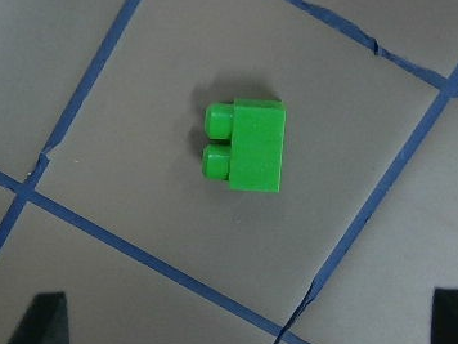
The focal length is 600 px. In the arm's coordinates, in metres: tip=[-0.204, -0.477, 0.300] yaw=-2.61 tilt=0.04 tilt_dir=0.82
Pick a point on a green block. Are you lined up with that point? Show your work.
Green block: at (246, 128)
Where the gripper would land: (234, 124)
Offset right in the picture ≈ 0.008 m
Offset up in the picture ≈ -0.002 m
Picture right, in the arm's axes = (cos(yaw), sin(yaw)) = (cos(-2.61), sin(-2.61)) = (-0.862, -0.507)
Picture up, in the arm's axes = (-sin(yaw), cos(yaw)) = (0.507, -0.862)
Move = offset right × picture right + offset up × picture up = 0.008 × (-0.862, -0.507) + (-0.002) × (0.507, -0.862) = (-0.008, -0.002) m
New position = tip + move = (-0.204, -0.477) + (-0.008, -0.002) = (-0.212, -0.479) m
Distance to move = √((-0.008)² + (-0.002)²) = 0.008 m
Lined up (within 0.02 m)? 0.008 < 0.02, so yes
